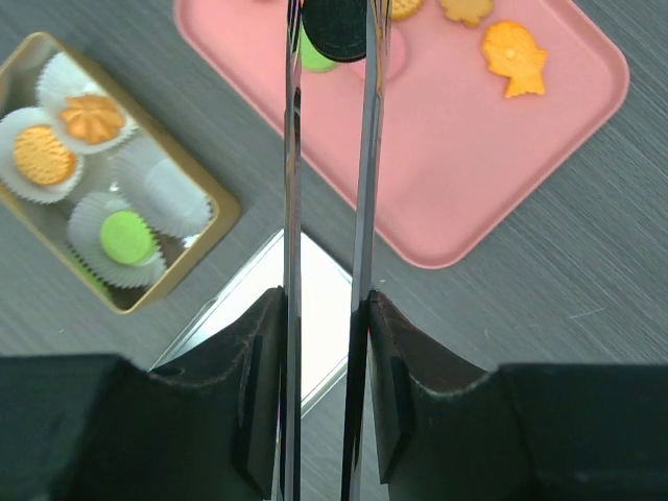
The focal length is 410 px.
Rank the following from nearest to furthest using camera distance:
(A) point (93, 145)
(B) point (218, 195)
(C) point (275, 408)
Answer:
(C) point (275, 408)
(B) point (218, 195)
(A) point (93, 145)

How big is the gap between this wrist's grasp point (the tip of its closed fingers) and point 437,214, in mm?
202

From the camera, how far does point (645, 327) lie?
324 millimetres

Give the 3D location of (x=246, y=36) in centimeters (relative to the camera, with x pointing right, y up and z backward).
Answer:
(-7.1, 17.2, -32.6)

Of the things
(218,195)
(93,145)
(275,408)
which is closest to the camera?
(275,408)

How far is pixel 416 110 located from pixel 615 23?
0.161 metres

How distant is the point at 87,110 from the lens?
1.054 feet

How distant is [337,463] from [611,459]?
14.32 inches

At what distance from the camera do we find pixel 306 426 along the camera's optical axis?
13.82 inches

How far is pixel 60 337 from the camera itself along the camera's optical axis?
1.184ft

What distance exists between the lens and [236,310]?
347mm

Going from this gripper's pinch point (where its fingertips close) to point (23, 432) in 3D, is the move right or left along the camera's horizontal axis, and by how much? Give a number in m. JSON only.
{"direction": "left", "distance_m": 0.021}

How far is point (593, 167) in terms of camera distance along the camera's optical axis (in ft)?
1.039

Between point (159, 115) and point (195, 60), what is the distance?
5.5 cm

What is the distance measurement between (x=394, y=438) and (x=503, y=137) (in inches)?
11.82

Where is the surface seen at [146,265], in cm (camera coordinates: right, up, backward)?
(-15.7, -1.3, -33.8)

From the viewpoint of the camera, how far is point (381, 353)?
87 millimetres

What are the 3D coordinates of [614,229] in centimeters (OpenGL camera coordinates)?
(22.0, 1.7, -31.9)

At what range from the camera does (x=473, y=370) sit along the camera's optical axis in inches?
3.06

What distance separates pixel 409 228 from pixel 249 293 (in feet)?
0.470

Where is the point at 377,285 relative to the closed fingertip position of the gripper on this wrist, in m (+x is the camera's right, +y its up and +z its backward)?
(0.037, -0.011, -0.188)

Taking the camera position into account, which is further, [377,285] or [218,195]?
[377,285]

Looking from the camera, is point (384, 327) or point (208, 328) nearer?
point (384, 327)

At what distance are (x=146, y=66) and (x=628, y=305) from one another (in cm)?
43.8

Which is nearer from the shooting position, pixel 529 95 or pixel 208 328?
pixel 529 95

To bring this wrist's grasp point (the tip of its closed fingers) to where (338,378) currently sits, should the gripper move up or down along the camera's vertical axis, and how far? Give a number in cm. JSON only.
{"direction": "down", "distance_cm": 9.0}

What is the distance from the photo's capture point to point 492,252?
328 mm
